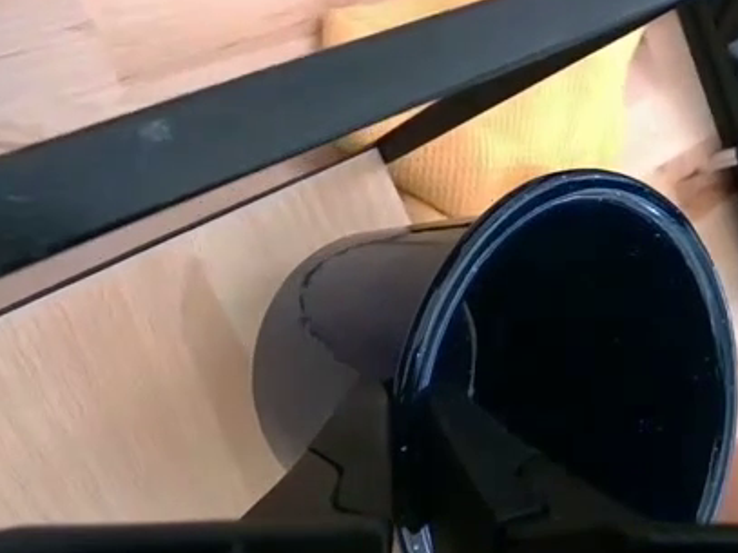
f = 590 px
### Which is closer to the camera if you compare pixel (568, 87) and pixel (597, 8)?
pixel (597, 8)

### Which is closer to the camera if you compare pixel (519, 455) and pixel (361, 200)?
pixel (519, 455)

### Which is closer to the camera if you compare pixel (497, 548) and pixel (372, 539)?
pixel (372, 539)

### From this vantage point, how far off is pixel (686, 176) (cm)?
41.4

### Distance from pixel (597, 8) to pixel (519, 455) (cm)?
7.5

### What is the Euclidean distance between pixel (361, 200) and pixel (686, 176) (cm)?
29.2

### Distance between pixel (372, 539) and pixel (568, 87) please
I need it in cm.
30.5

